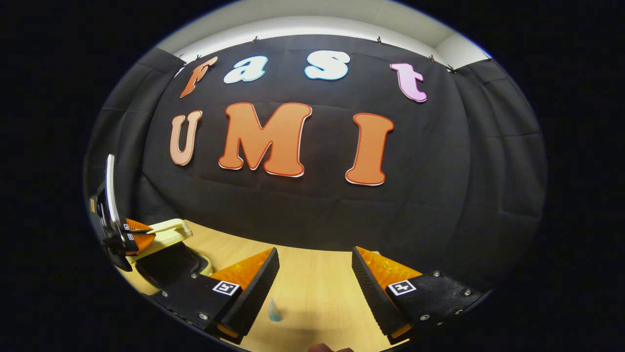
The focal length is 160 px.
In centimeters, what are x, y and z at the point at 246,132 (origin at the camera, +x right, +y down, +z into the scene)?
(-25.8, -20.6, 53.2)

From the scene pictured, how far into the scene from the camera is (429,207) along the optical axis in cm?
56.2

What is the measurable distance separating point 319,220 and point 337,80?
635 millimetres

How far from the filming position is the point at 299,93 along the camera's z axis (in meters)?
0.509

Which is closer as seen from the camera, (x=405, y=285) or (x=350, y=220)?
(x=405, y=285)

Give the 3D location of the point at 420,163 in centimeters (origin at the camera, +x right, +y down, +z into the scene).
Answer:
(43.8, -8.1, 53.5)

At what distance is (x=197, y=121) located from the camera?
0.533m

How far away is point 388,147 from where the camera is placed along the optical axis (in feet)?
1.744

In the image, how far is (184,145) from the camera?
1.806ft

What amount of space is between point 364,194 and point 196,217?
82.4 centimetres

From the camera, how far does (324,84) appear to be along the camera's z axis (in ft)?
1.642

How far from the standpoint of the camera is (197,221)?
635 millimetres

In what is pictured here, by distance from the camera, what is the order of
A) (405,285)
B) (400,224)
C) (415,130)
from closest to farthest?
(405,285) < (415,130) < (400,224)

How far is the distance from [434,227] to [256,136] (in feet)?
3.067

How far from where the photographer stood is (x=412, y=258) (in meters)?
0.607

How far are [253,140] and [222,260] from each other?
0.539 metres

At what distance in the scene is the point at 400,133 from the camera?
52.0 centimetres

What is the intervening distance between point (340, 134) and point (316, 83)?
258mm

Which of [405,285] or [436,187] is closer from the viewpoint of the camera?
[405,285]

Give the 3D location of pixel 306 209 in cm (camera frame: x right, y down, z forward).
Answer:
(-2.7, 12.8, 58.6)

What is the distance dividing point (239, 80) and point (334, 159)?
1.953 ft

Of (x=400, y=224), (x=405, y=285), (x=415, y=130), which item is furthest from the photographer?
(x=400, y=224)

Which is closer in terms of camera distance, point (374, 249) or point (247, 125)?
point (247, 125)
